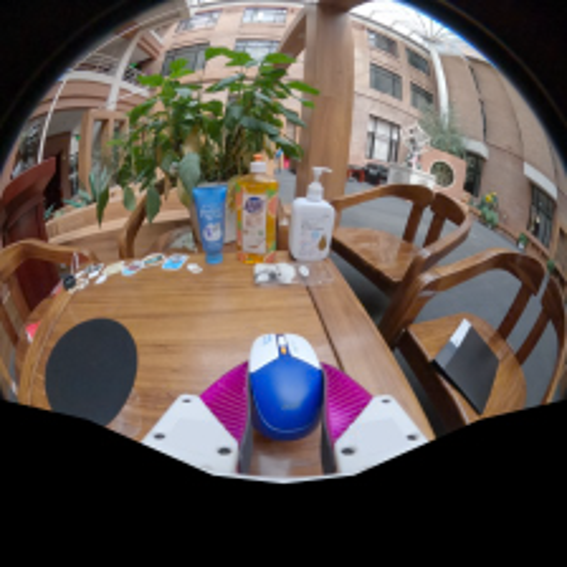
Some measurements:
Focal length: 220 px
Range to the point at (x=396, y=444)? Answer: 6.0 cm.
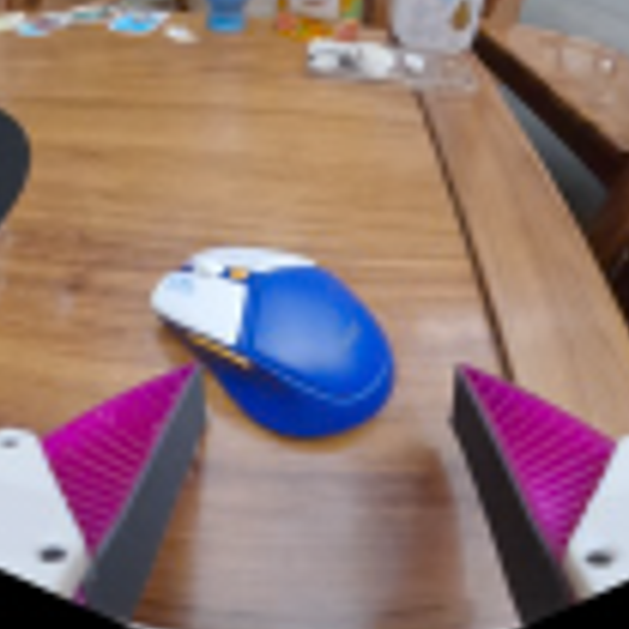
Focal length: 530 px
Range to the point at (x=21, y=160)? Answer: 28.9 cm.
